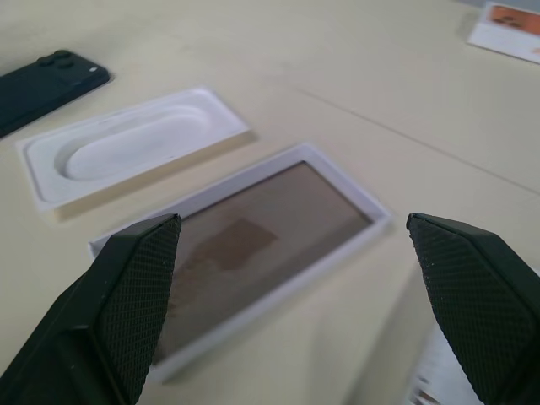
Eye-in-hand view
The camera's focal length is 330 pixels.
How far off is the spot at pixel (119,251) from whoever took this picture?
Somewhere near 2.8 inches.
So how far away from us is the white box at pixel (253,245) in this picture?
8.8 inches.
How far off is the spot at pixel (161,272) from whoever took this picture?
3.3 inches, roughly.
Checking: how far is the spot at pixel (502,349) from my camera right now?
The depth is 2.5 inches.
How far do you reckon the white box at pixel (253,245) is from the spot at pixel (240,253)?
Roughly 0.4 inches in a straight line.
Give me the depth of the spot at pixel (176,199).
It's 9.7 inches away.
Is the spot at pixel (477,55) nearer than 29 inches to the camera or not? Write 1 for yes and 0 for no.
1
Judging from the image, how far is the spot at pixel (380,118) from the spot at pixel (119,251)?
I get 11.3 inches.
